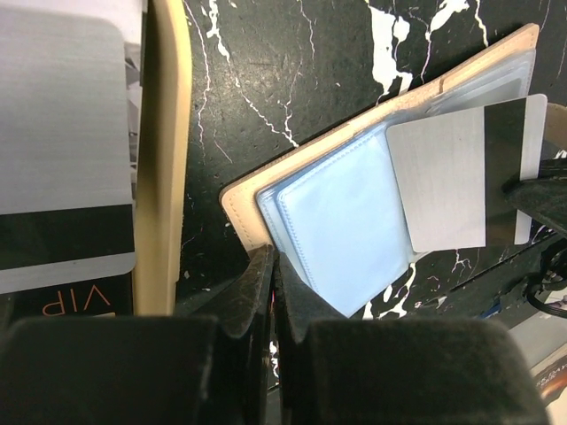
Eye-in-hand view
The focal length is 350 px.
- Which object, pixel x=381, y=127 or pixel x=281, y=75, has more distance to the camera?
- pixel x=381, y=127
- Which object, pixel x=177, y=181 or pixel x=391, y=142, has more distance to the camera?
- pixel x=391, y=142
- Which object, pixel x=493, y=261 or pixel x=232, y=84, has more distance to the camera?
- pixel x=493, y=261
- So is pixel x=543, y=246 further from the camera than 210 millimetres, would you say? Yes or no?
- yes
